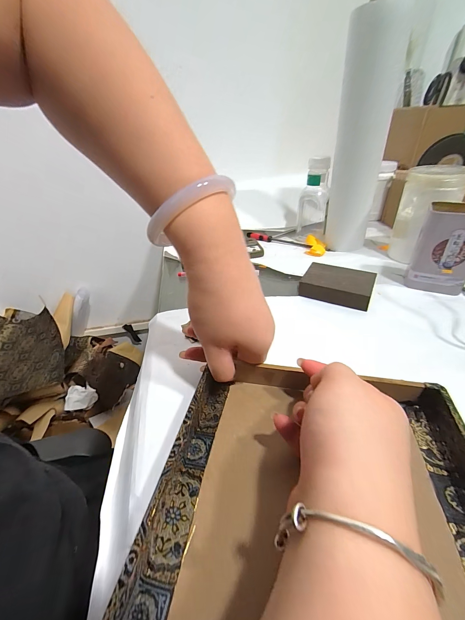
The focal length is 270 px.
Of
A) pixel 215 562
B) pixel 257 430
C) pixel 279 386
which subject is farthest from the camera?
pixel 279 386

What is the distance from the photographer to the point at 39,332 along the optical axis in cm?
79.0

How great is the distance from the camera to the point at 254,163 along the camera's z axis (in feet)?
2.327

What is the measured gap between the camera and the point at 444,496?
188 mm

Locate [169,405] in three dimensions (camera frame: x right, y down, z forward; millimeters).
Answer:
(-62, 93, 267)

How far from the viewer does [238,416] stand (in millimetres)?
247

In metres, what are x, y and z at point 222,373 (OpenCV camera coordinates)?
(-0.009, 0.056, 0.244)

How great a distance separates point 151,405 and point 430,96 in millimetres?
825

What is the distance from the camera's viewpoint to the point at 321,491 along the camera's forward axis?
0.385 feet

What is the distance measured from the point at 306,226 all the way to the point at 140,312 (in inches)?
23.93

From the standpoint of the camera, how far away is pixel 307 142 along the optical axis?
0.647 metres

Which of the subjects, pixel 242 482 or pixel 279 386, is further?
pixel 279 386

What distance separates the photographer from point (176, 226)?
20.3 centimetres

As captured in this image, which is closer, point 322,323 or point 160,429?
point 160,429

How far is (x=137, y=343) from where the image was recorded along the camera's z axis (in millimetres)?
960

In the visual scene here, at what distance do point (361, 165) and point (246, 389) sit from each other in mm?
507

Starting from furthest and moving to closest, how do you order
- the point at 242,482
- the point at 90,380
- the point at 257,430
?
the point at 90,380 → the point at 257,430 → the point at 242,482

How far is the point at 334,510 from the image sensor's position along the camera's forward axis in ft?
0.355

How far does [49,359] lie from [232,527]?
29.03 inches

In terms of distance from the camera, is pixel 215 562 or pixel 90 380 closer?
pixel 215 562

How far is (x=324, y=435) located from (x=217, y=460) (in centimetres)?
11.4

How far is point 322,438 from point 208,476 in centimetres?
11.3

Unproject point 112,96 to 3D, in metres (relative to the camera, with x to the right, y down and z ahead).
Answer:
(-0.086, -0.153, 0.197)
